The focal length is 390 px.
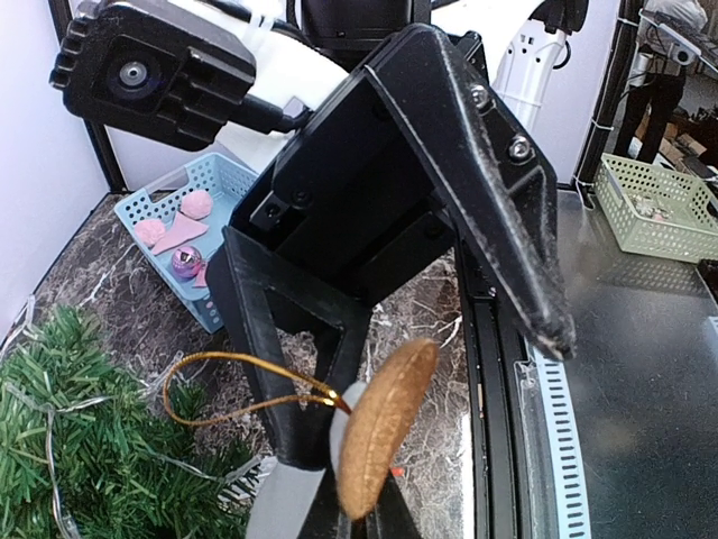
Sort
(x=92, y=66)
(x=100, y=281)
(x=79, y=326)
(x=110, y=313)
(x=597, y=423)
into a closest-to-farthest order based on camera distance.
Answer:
(x=92, y=66)
(x=79, y=326)
(x=597, y=423)
(x=110, y=313)
(x=100, y=281)

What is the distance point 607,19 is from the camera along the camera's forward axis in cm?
44.4

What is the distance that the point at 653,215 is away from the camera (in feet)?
1.973

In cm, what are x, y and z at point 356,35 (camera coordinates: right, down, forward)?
(0.3, -10.6, 15.2)

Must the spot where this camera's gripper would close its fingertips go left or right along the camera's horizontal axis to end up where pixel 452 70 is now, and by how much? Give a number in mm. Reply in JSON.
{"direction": "right", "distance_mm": 21}

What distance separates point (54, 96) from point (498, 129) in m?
0.819

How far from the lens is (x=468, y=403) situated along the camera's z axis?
0.395m

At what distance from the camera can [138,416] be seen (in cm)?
14.8

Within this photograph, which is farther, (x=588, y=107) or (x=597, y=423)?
(x=588, y=107)

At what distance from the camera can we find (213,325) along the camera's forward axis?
458mm

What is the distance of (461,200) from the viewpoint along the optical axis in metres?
0.070

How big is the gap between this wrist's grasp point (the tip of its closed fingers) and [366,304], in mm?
78

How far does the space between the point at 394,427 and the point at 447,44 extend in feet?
0.292

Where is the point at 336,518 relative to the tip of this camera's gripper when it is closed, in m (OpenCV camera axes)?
(-0.005, -0.006, -0.027)

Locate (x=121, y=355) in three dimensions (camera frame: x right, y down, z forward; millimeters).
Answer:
(-305, 113, 444)

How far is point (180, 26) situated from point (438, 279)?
1.585 feet

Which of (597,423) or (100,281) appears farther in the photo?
(100,281)

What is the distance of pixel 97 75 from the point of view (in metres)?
0.077

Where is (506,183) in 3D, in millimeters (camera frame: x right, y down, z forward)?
(44, -25, 101)

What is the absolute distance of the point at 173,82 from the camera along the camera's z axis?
89mm

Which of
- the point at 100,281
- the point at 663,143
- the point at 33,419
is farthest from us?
the point at 663,143

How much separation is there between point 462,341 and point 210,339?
31.6 cm

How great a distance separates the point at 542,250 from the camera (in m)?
0.076

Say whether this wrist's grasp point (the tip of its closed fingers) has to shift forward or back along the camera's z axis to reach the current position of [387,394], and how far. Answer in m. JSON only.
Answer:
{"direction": "back", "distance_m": 0.022}

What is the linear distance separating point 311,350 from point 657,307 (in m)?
0.531

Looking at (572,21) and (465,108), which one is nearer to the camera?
(465,108)

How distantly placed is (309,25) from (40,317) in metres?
0.618
